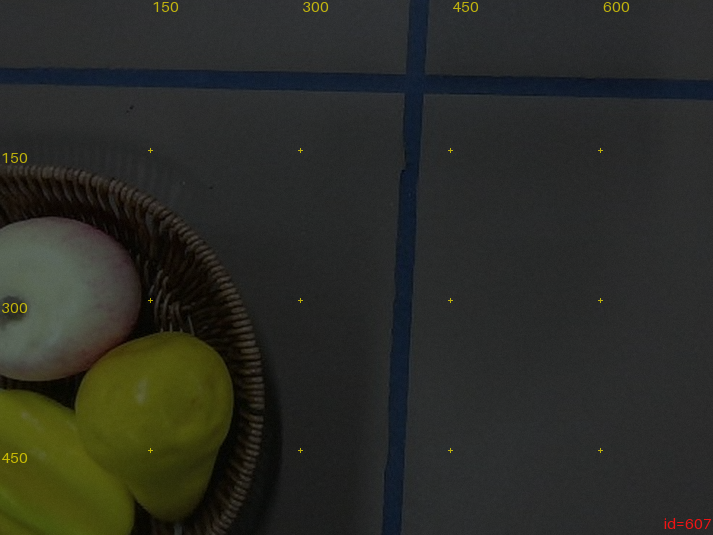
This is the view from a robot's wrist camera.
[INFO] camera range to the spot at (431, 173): 0.35 m.
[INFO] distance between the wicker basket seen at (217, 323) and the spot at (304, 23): 0.17 m.
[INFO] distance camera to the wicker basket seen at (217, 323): 0.35 m.
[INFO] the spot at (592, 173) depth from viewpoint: 0.34 m.
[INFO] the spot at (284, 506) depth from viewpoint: 0.37 m.
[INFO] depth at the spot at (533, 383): 0.35 m.
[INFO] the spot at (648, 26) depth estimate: 0.33 m.
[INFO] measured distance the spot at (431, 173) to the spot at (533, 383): 0.12 m.
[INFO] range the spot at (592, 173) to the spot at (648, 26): 0.08 m.
